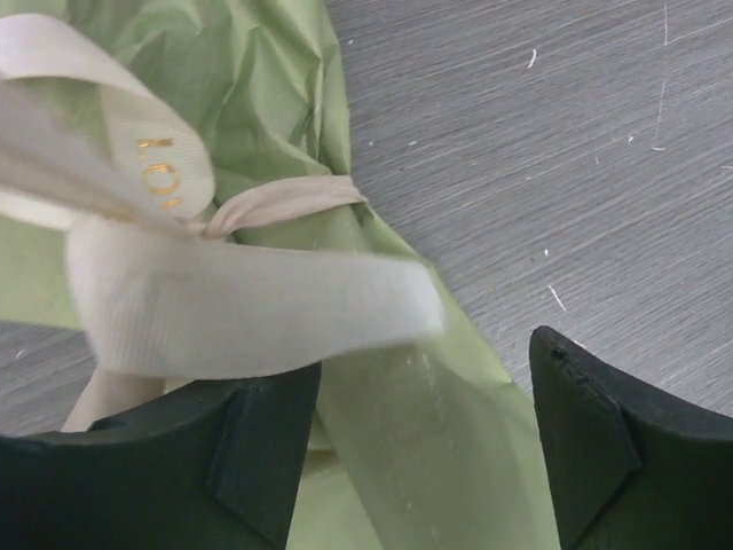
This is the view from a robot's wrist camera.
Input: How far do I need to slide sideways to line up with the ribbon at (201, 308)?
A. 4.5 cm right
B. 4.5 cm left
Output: B
